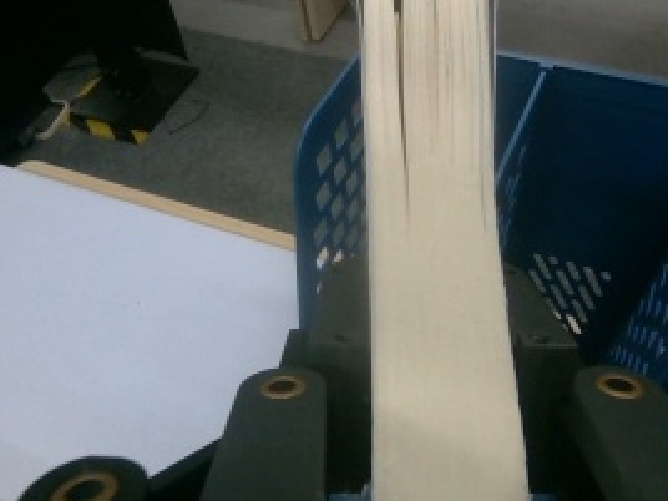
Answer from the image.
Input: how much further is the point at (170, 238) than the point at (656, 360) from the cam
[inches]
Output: 13.5
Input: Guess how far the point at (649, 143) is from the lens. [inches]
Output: 9.4
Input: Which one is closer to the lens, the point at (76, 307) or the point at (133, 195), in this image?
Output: point at (76, 307)
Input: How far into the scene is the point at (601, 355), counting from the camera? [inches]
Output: 14.7
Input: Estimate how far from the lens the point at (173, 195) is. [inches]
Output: 58.8
